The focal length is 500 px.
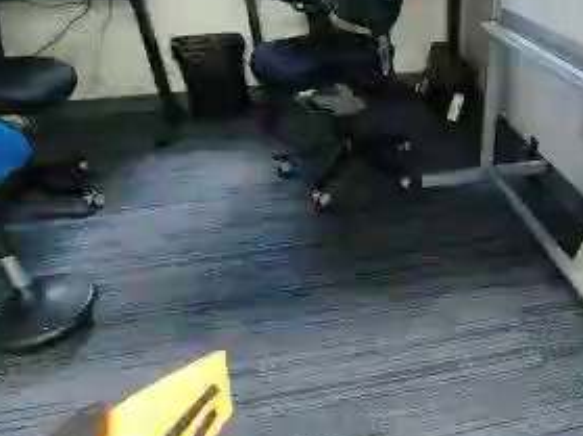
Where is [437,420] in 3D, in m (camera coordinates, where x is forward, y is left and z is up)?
(1.124, -0.347, -0.490)

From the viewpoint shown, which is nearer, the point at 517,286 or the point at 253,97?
the point at 517,286

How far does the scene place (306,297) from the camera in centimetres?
158.4

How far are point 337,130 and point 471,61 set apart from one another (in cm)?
107.8

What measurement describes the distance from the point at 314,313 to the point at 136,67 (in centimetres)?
220.9

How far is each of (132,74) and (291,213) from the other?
1660 mm

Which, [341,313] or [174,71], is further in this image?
[174,71]

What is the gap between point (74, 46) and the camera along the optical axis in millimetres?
3111

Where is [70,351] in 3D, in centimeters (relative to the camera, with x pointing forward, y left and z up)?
(153.9, 60.0, -38.0)

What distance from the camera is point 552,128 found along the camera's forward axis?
6.236ft

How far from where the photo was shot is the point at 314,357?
1362 millimetres

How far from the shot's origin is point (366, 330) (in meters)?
1.42

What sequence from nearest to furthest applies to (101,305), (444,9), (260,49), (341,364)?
(341,364) → (101,305) → (260,49) → (444,9)

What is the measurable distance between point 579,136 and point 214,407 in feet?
6.19

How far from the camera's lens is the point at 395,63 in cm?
312.7

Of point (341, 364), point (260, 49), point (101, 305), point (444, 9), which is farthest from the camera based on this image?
point (444, 9)

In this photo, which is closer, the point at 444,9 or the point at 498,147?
the point at 498,147

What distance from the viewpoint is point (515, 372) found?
1191 millimetres

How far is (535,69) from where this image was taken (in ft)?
6.56

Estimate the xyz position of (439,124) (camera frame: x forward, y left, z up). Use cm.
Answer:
(263.9, -80.3, 51.4)

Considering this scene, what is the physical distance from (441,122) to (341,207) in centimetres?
101.5

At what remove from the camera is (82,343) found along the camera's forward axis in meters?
1.56

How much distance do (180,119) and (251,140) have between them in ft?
1.85
